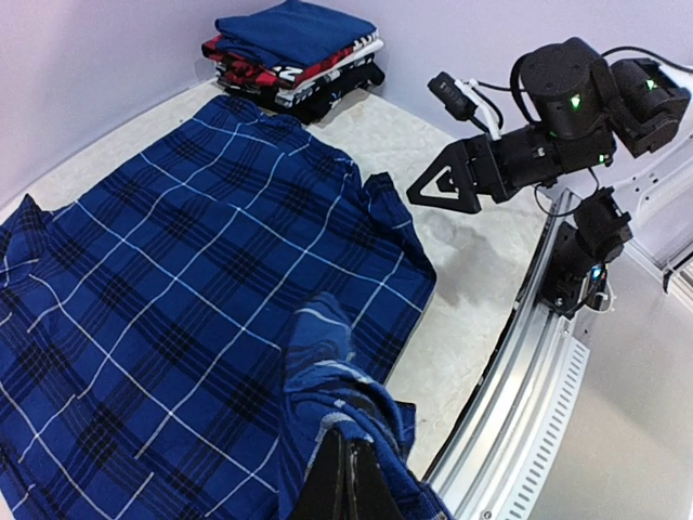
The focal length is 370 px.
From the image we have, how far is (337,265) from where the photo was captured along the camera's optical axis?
45.0cm

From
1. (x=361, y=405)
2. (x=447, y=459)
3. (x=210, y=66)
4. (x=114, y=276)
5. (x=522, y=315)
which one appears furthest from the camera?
(x=210, y=66)

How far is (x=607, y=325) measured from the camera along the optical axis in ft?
1.556

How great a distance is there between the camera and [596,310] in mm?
486

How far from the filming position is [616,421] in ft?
1.253

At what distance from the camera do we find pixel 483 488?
325 mm

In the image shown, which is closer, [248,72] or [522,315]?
[522,315]

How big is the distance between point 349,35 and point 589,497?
81.1 centimetres

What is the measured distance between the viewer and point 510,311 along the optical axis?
1.525ft

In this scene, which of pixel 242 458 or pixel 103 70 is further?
pixel 103 70

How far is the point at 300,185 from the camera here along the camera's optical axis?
0.485 meters

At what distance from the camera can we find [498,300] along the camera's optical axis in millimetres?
472

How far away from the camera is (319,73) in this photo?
1.866 feet

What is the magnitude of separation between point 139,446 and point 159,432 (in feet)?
0.089

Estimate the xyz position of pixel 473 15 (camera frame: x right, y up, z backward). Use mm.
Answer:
(238, 436, -547)

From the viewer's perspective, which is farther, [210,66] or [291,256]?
[210,66]

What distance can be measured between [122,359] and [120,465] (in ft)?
0.380

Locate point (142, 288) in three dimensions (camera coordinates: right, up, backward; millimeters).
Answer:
(-240, -41, -395)

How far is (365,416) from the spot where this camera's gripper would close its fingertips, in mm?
11

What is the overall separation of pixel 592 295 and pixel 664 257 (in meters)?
0.279

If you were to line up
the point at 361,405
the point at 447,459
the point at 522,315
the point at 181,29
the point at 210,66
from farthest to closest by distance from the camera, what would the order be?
1. the point at 210,66
2. the point at 181,29
3. the point at 522,315
4. the point at 447,459
5. the point at 361,405

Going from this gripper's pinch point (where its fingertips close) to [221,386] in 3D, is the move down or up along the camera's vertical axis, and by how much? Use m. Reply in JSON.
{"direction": "down", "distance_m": 0.082}

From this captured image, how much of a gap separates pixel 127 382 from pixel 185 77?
0.601m

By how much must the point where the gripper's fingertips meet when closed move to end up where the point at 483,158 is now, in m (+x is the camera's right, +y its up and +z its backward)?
(0.126, 0.139, -0.216)

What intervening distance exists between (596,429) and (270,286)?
470 millimetres

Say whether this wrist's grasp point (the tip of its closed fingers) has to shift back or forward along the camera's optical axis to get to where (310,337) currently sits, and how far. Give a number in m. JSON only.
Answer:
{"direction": "forward", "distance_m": 0.075}

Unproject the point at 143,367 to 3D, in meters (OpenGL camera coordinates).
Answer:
(-0.213, -0.121, -0.341)
